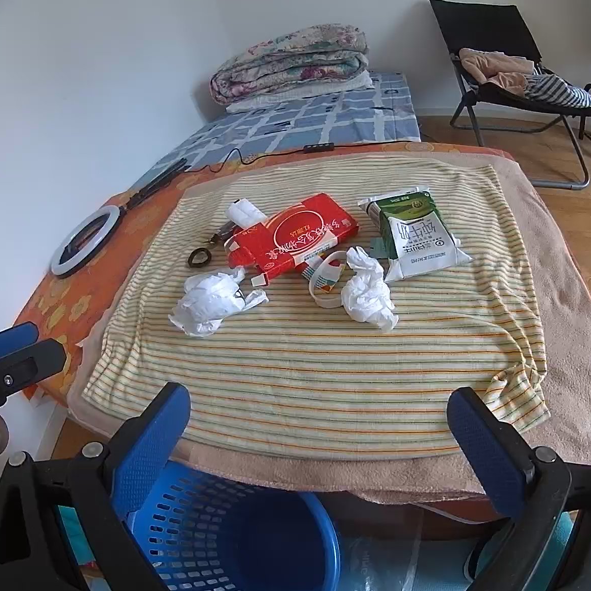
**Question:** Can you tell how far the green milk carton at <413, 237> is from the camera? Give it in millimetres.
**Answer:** ~316 millimetres.

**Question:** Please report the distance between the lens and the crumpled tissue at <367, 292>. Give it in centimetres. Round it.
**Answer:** ~28 centimetres.

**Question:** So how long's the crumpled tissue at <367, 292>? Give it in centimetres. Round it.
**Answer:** ~8 centimetres.

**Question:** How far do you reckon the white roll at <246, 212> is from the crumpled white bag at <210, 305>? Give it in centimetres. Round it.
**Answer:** ~17 centimetres.

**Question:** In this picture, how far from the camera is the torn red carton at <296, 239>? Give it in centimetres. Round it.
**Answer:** ~35 centimetres.

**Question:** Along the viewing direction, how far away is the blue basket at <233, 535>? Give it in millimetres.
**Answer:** ~398 millimetres.

